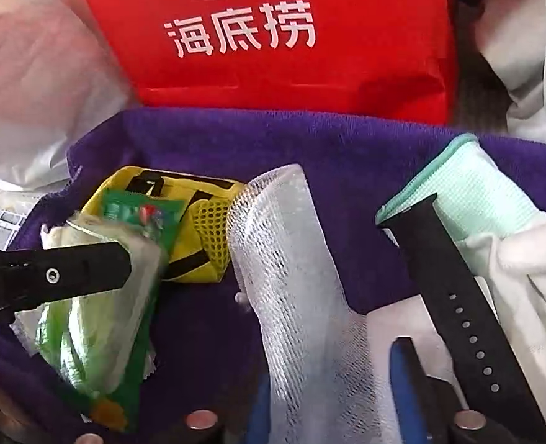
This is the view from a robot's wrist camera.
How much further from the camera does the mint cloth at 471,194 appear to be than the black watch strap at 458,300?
0.036 metres
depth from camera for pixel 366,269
0.181 metres
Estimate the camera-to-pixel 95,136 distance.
0.266 metres
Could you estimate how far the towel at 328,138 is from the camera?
0.211 metres
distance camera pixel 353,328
0.132 metres
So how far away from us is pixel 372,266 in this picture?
0.181 metres
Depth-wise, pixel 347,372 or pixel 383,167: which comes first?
pixel 347,372
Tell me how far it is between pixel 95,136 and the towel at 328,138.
0.177 metres
